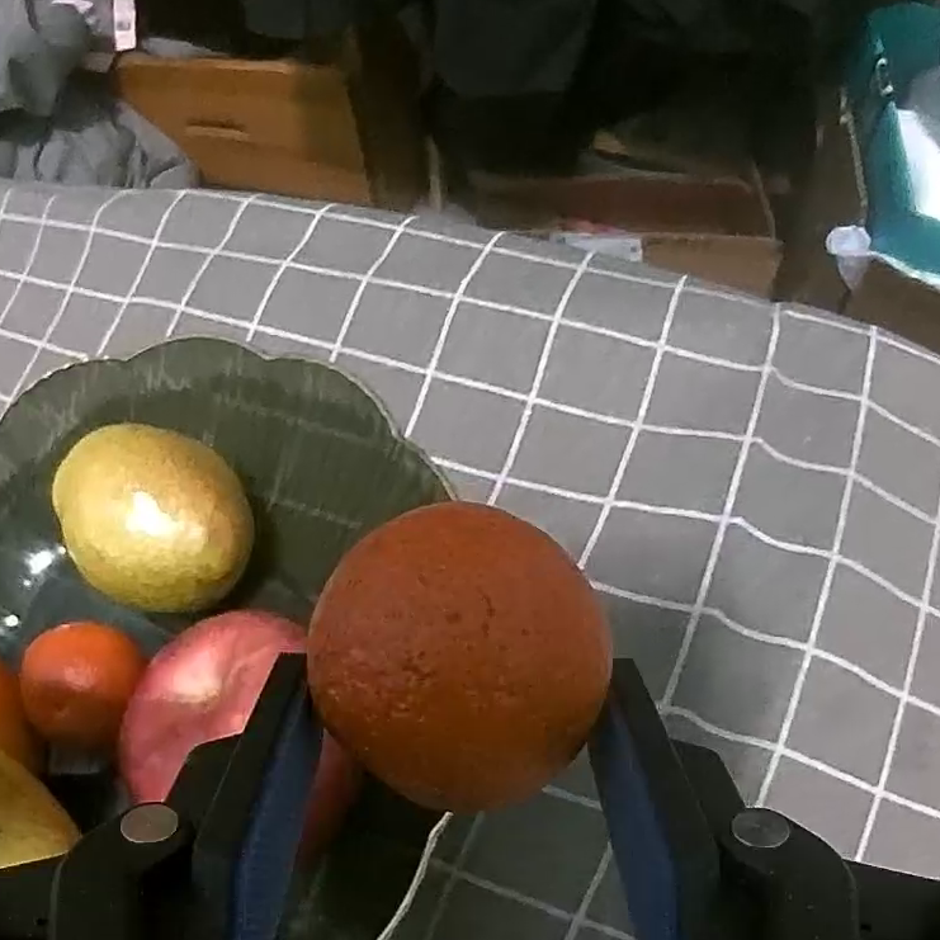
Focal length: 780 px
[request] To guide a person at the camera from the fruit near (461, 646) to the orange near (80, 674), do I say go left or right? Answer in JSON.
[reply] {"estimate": "left"}
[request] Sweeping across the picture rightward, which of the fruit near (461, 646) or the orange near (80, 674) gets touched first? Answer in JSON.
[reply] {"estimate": "the orange"}
